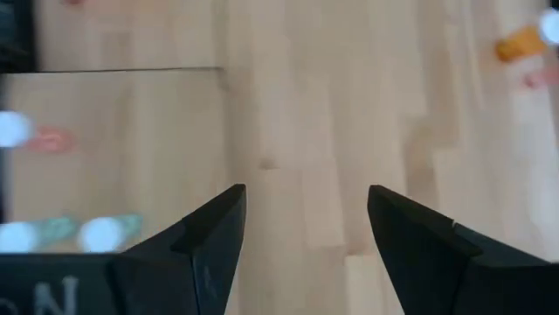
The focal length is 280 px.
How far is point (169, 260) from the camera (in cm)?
5.7
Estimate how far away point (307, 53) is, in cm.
36.8
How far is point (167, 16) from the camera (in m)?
0.341
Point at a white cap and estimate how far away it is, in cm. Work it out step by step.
Location: (16, 126)
Opposite edges: (16, 112), (16, 146)
Apparent span = 146 - 112 = 34 px
Physical span ~ 2.5 cm
Distance from the camera = focal length * physical span / apparent span = 280 * 2.5 / 34 = 20.6 cm
